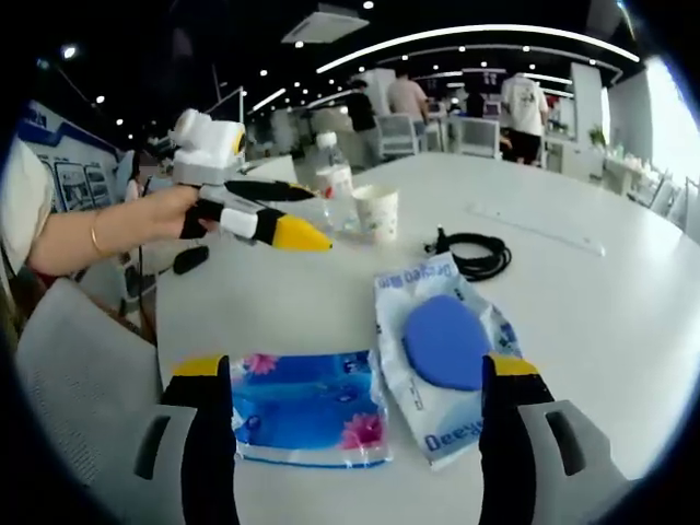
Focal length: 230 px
**Question:** Ranking the blue tissue pack near [312, 405] and the bag near [443, 345] by distance from the camera, which comes out farther?
(1) the bag (2) the blue tissue pack
**Answer:** (1) the bag

**Question:** Do you think the surface at [181, 203] or the cup near [377, 211] is closer to the camera?
(1) the cup near [377, 211] (2) the surface at [181, 203]
**Answer:** (2) the surface at [181, 203]

**Question:** What's the camera depth reading for the surface at [476, 130]?
(1) 181 centimetres (2) 100 centimetres
**Answer:** (1) 181 centimetres

**Question:** If I drew a straight line from the blue tissue pack near [312, 405] to the surface at [232, 261], how long would it be?
(1) 23 centimetres (2) 48 centimetres (3) 69 centimetres (4) 33 centimetres
**Answer:** (4) 33 centimetres

**Question:** Between the bag near [443, 345] and the surface at [459, 146], how far is it?
(1) 247 centimetres (2) 1903 centimetres (3) 488 centimetres (4) 964 centimetres
**Answer:** (1) 247 centimetres

